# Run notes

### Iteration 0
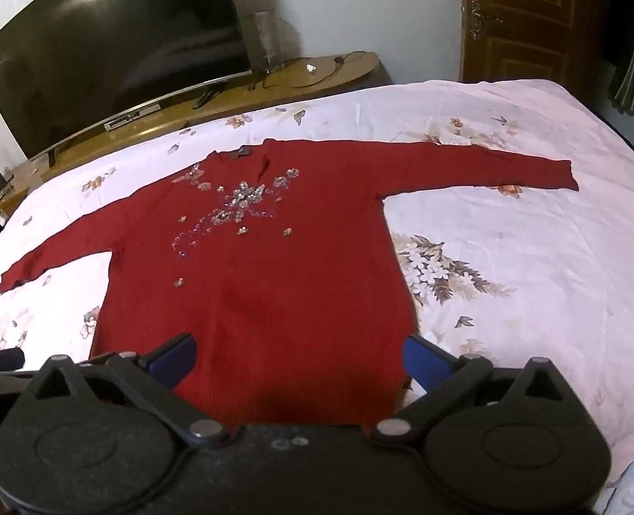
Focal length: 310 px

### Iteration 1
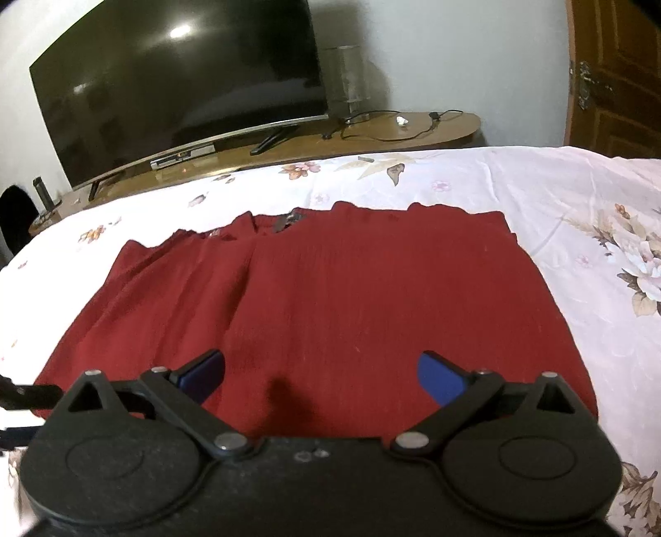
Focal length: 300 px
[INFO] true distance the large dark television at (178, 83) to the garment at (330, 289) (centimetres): 93.7
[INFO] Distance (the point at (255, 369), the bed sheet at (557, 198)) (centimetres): 40.5
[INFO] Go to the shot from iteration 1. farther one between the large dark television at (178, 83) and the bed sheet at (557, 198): large dark television
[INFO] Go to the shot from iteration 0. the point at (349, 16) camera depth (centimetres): 106.3
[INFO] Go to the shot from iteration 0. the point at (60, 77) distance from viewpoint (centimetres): 79.1
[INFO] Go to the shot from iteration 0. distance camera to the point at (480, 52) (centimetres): 106.6
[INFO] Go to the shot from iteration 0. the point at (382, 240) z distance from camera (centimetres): 40.6
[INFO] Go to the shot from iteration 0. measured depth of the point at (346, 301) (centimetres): 35.6
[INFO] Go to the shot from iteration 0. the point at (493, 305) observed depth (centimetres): 33.1
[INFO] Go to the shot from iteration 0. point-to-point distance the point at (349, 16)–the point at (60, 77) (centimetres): 123.7
